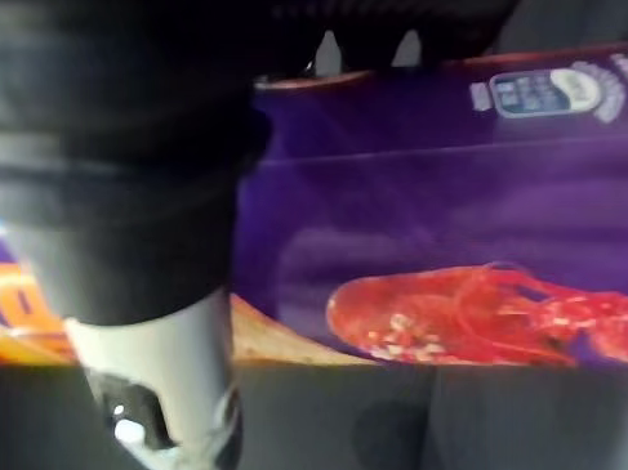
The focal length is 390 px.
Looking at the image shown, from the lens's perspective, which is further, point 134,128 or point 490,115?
point 490,115

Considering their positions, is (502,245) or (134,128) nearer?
(134,128)

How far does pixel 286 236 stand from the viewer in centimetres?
7.5

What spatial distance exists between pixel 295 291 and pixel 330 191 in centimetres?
2.1

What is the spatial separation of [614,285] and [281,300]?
0.064 meters

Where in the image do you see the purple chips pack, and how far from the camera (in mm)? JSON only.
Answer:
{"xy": [475, 213], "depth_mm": 73}

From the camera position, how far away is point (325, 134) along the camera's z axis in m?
0.075

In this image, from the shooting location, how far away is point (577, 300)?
77mm

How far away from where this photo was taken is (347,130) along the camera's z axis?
0.245 feet

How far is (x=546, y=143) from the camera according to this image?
0.072 meters

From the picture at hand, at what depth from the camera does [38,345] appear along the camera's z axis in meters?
0.084

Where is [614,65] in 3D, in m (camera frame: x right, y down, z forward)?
(0.060, -0.034, 0.079)

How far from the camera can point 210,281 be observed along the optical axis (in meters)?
0.063

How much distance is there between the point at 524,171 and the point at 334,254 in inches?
1.47

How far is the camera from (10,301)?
3.07 inches

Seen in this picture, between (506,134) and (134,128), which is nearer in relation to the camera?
(134,128)

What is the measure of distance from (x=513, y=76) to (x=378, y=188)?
36 millimetres

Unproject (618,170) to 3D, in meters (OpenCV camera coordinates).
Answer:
(0.055, -0.012, 0.073)
